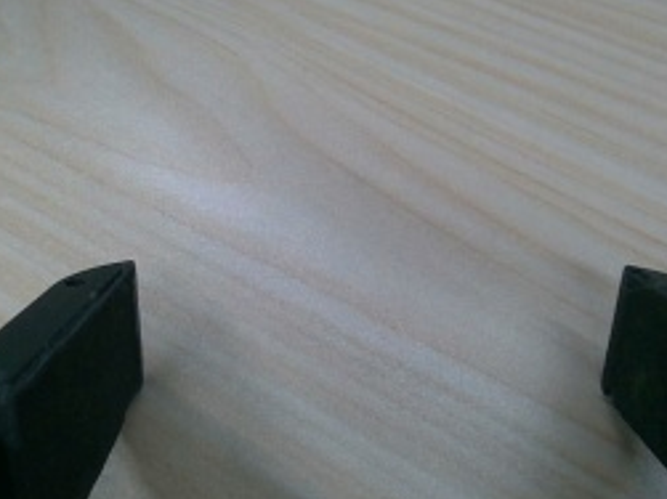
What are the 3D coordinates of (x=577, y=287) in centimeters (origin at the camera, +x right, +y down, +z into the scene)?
(4.7, 0.7, 11.2)

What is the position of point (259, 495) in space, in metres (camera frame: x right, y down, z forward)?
(-0.012, 0.040, 0.093)

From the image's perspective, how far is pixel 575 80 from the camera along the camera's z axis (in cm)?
13.9

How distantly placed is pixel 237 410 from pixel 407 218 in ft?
0.166

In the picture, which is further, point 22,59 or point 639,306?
point 22,59

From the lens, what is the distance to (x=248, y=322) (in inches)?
4.21

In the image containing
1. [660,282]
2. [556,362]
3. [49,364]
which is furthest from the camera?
[556,362]

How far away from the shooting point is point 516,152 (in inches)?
5.04

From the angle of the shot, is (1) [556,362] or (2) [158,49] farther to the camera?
(2) [158,49]

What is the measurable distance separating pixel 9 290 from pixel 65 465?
0.188 ft

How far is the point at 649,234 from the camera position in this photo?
119 millimetres

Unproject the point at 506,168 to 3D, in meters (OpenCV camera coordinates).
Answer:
(0.037, -0.018, 0.126)

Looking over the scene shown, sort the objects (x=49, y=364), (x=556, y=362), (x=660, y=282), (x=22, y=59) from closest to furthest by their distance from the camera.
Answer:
(x=49, y=364)
(x=660, y=282)
(x=556, y=362)
(x=22, y=59)

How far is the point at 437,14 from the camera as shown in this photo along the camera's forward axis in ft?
0.488

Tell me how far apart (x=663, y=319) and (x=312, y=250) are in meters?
0.061

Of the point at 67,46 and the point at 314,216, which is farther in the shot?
the point at 67,46

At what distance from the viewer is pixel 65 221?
11.6 centimetres

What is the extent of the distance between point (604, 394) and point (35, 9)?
0.520 ft

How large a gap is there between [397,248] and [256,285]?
0.029m

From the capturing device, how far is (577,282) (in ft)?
0.371

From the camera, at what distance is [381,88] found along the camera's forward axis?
0.136m

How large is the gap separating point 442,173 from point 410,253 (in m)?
0.021

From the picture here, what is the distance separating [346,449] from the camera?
97 millimetres
